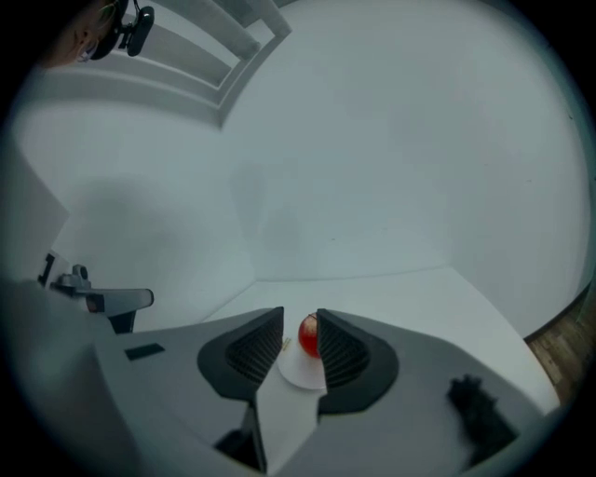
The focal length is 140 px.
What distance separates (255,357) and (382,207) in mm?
450

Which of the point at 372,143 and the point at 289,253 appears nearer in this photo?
the point at 372,143

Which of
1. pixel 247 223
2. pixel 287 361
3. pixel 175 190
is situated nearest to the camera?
pixel 287 361

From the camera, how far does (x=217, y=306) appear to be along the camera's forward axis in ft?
1.580

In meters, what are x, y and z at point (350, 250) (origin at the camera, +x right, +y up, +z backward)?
(0.173, -0.043, -0.453)

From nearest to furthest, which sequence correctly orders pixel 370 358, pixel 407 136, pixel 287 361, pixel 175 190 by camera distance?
pixel 370 358, pixel 287 361, pixel 407 136, pixel 175 190

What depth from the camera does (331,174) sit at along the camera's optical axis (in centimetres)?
42.5

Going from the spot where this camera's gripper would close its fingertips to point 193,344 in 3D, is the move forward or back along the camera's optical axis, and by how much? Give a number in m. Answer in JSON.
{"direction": "back", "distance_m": 0.059}

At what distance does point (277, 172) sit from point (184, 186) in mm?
361

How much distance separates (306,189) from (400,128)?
0.363 m

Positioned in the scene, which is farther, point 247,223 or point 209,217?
point 247,223

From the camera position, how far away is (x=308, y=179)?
0.458m

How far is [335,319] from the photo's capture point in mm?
89

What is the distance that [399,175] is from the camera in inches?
13.46

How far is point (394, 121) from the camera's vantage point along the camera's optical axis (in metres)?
0.304

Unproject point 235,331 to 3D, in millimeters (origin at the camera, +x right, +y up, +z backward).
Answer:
(-36, -52, -66)

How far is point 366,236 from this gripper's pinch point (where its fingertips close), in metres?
0.389

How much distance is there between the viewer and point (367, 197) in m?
0.396

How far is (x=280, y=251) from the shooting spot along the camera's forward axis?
1.866ft

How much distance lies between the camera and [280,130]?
459 millimetres

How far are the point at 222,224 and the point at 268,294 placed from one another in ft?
1.167

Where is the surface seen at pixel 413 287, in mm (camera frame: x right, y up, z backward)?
(320, -140, -315)

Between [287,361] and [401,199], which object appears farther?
[401,199]

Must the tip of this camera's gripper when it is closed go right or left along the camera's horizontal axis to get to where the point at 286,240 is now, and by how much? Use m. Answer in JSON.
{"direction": "left", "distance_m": 0.042}

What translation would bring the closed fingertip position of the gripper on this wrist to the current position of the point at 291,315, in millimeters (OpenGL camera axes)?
(-12, -163, -253)

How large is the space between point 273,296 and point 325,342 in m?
0.431

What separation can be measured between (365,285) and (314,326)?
0.260m
